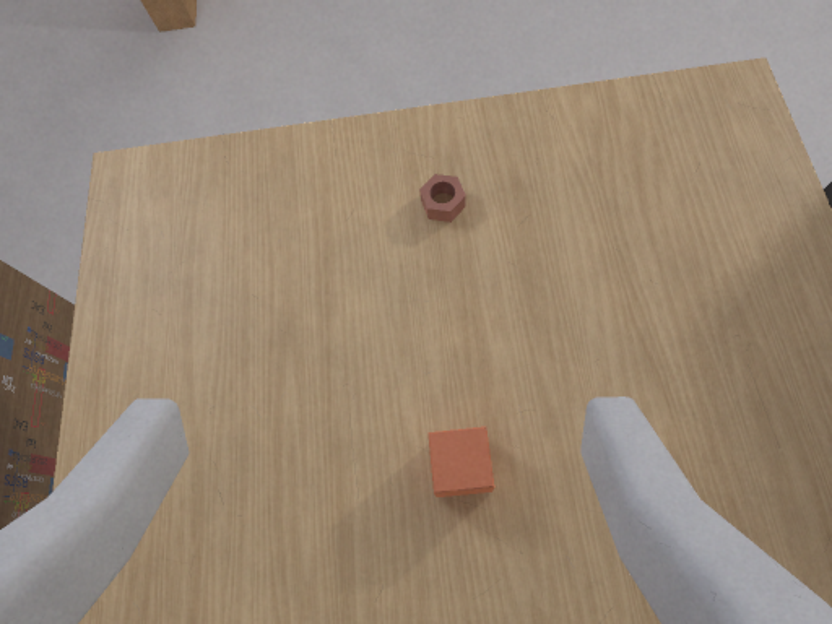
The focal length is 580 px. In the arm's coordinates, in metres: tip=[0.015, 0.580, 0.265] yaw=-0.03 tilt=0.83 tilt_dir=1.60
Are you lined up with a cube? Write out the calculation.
Cube: at (460, 462)
Where the gripper would land if lowered straight down: (441, 507)
Error right in the picture ≈ 0.014 m
Error up in the picture ≈ 0.024 m
Picture right, in the arm's axes = (cos(yaw), sin(yaw)) = (cos(-0.03), sin(-0.03)) = (1.000, -0.030)
Picture up, in the arm's axes = (-sin(yaw), cos(yaw)) = (0.030, 1.000)
Move = error right × picture right + error up × picture up = 0.014 × (1.000, -0.030) + 0.024 × (0.030, 1.000) = (0.015, 0.024) m
Target = tip + move = (0.015, 0.580) + (0.015, 0.024) = (0.030, 0.604) m
Length of the move = √(0.015² + 0.024²) = 0.028 m
Lined up (within 0.02 m)? 0.028 ≥ 0.02, so no
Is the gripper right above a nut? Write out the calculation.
Nut: at (442, 187)
Where the gripper would land if lowered straight down: (441, 507)
Error right in the picture ≈ 0.005 m
Error up in the picture ≈ 0.244 m
Picture right, in the arm's axes = (cos(yaw), sin(yaw)) = (cos(-0.03), sin(-0.03)) = (1.000, -0.030)
Picture up, in the arm's axes = (-sin(yaw), cos(yaw)) = (0.030, 1.000)
Move = error right × picture right + error up × picture up = 0.005 × (1.000, -0.030) + 0.244 × (0.030, 1.000) = (0.012, 0.244) m
Target = tip + move = (0.015, 0.580) + (0.012, 0.244) = (0.027, 0.824) m
Length of the move = √(0.012² + 0.244²) = 0.244 m
Lined up (within 0.02 m)? 0.244 ≥ 0.02, so no
